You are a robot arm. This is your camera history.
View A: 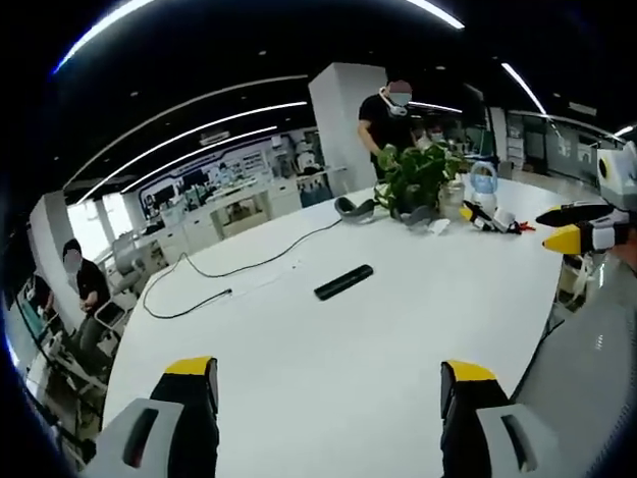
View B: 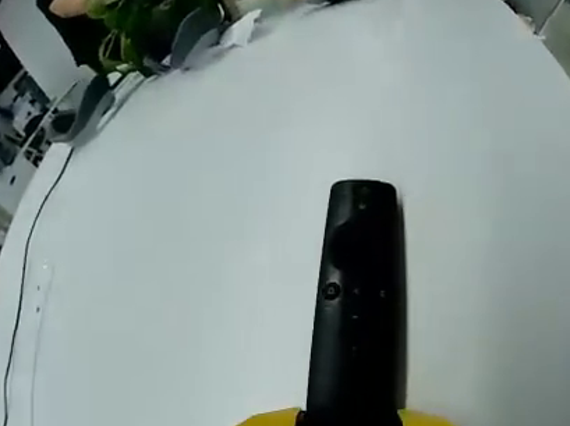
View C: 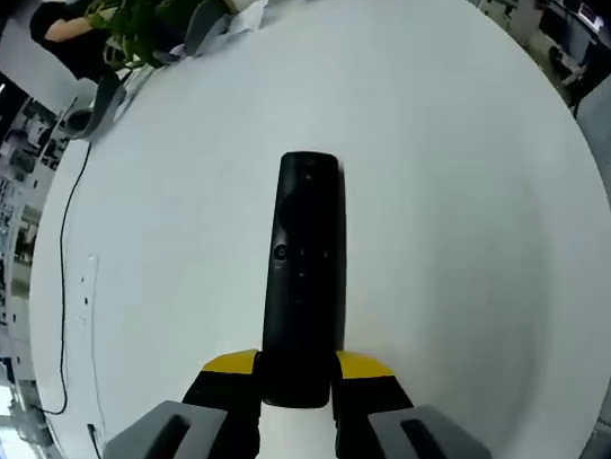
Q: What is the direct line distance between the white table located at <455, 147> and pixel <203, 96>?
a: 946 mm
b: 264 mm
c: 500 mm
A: b
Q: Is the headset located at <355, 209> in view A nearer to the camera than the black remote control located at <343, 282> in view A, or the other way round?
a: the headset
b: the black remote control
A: b
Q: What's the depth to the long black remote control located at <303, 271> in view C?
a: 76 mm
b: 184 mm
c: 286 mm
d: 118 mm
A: d
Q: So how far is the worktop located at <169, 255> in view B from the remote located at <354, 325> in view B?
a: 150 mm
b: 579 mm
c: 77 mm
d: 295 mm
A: a
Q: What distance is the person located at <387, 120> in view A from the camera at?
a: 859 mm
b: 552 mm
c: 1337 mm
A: c
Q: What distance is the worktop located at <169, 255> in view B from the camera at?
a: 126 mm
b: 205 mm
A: b
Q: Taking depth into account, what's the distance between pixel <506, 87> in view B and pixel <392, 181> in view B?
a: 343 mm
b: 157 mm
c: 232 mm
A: b
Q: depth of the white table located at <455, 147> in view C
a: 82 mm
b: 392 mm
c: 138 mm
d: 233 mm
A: c
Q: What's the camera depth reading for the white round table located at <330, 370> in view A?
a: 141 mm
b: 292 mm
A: b
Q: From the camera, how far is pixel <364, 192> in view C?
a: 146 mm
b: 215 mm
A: a
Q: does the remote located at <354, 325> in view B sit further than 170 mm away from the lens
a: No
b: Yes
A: a
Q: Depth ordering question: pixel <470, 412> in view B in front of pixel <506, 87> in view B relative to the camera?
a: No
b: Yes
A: b
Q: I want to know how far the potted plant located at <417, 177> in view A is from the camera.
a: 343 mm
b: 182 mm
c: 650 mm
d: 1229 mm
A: c
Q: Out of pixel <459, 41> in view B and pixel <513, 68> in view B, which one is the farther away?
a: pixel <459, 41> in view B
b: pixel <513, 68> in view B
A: a
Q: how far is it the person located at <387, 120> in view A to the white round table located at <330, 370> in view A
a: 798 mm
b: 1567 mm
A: b
